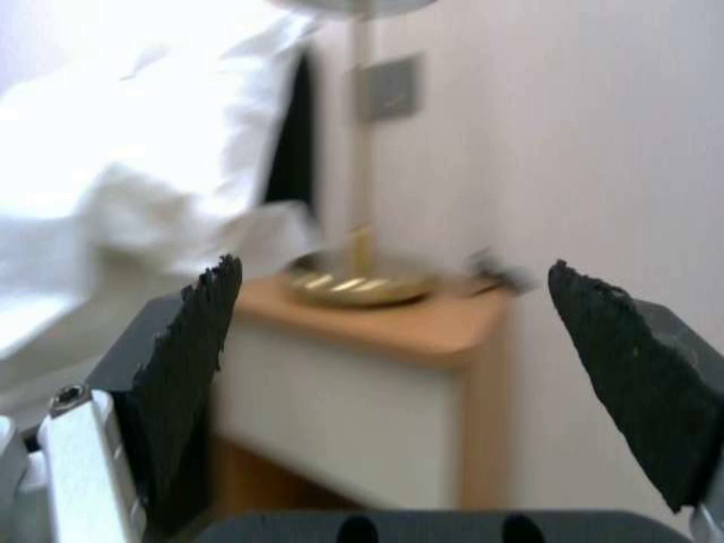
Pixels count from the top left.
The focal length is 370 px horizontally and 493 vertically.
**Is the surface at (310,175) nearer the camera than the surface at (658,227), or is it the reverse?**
I'd say the surface at (658,227).

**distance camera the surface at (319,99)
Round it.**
Somewhere near 33 inches.

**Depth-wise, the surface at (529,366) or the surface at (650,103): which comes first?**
The surface at (650,103) is in front.

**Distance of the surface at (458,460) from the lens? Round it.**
That's 14 inches.

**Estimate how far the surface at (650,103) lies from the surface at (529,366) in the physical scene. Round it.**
About 14 inches.

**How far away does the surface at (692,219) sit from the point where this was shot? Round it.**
The camera is 21 inches from the surface at (692,219).

